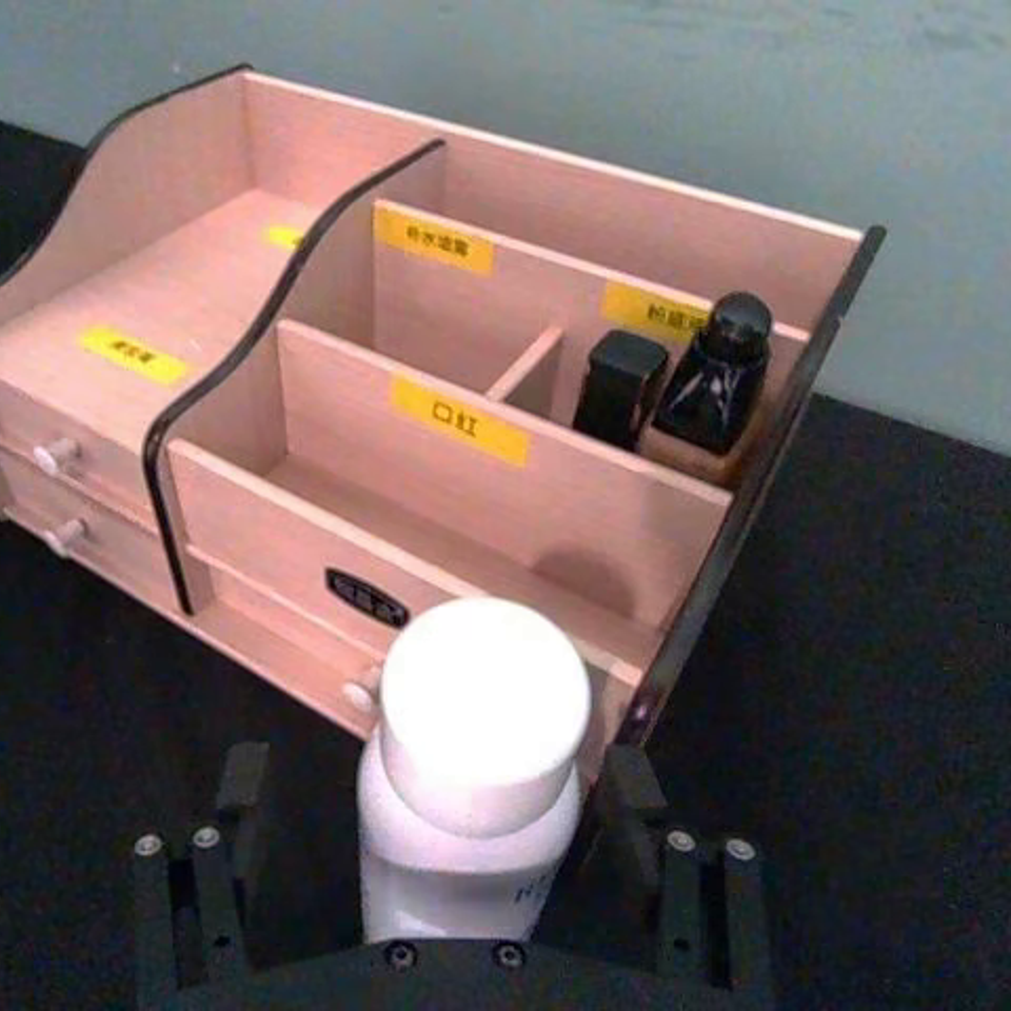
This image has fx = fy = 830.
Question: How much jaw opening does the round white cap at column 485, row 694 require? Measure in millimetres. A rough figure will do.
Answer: 34

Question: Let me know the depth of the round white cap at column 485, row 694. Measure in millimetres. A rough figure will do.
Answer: 137

